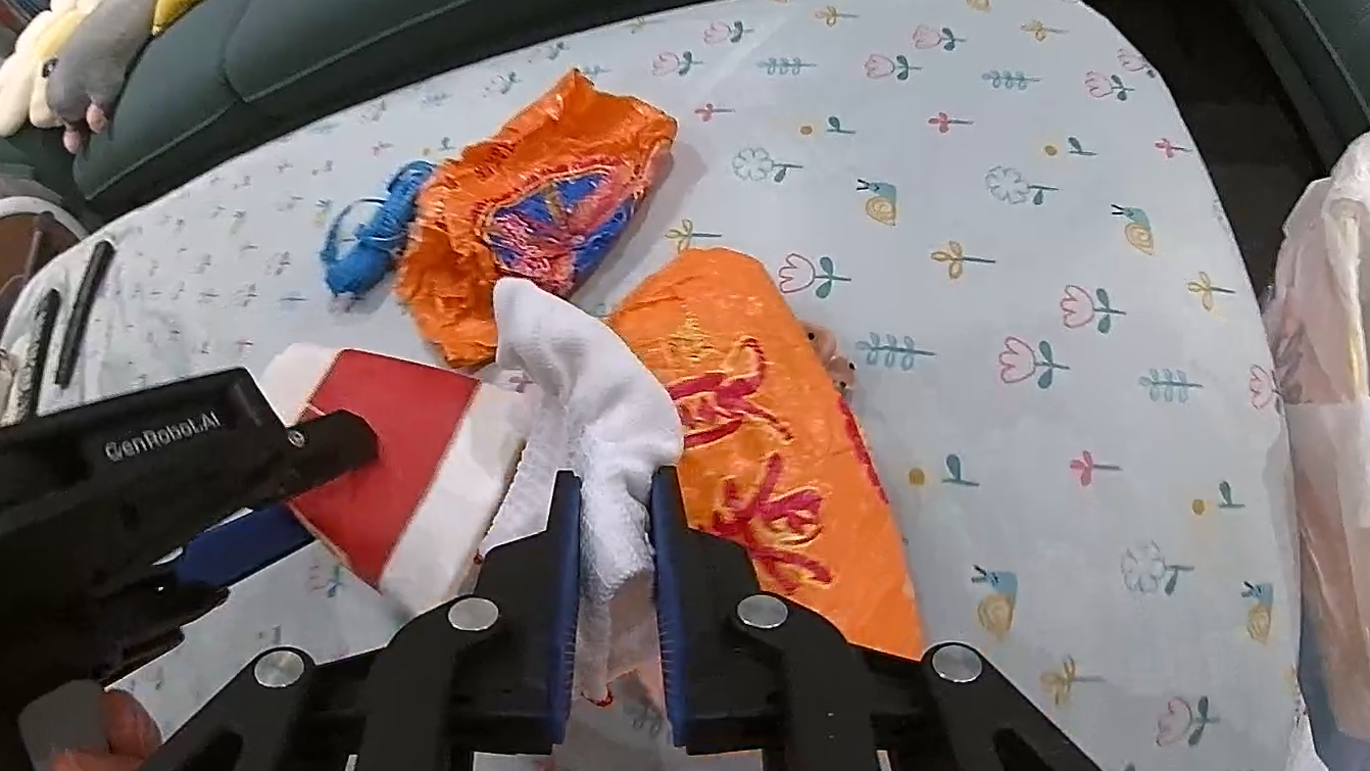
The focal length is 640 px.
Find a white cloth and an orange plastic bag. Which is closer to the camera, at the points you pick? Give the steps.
White cloth: at (603, 422), depth ≈ 13.0 cm
Orange plastic bag: at (536, 204), depth ≈ 25.1 cm
Depths: 13.0 < 25.1
Closer: white cloth
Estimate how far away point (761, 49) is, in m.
0.259
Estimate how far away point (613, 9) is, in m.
0.665
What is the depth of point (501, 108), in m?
0.307
